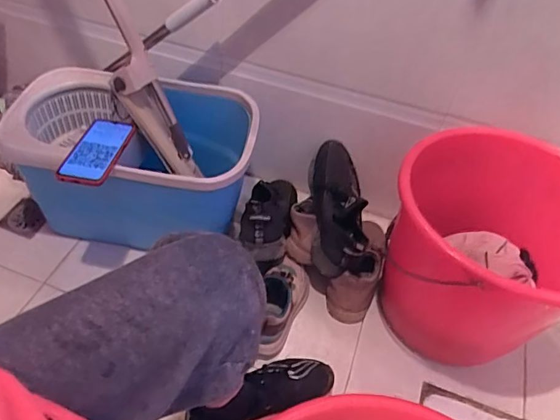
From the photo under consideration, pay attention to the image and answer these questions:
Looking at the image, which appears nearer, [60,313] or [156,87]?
[60,313]

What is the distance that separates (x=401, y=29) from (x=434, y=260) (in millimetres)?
441

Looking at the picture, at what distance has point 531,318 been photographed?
2.360 ft

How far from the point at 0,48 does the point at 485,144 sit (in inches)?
46.09

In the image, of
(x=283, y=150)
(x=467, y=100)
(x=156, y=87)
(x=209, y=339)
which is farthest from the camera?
(x=283, y=150)

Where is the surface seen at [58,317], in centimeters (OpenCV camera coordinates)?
(-17.2, 8.3, 35.4)

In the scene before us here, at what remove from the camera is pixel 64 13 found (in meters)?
1.051

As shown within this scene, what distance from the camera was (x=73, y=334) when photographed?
0.346m

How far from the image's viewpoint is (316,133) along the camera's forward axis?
40.75 inches

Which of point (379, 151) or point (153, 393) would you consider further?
point (379, 151)

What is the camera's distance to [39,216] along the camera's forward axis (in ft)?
3.385

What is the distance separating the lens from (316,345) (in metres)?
0.892

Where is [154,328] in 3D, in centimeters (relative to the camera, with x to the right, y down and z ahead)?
(-9.4, 8.9, 34.7)

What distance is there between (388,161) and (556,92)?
0.323m

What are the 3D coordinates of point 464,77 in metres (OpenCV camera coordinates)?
(0.352, -0.252, 0.927)

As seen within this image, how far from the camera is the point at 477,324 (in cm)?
74.5

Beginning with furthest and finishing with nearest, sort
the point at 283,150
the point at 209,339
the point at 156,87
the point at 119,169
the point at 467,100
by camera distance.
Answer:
the point at 283,150
the point at 467,100
the point at 156,87
the point at 119,169
the point at 209,339

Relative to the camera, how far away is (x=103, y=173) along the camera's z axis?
2.489 ft

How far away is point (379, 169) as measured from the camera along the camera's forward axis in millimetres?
1052

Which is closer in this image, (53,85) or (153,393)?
(153,393)

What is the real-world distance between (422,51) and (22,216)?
36.45 inches

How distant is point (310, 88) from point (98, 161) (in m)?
0.442

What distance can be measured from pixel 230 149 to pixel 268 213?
0.768 ft
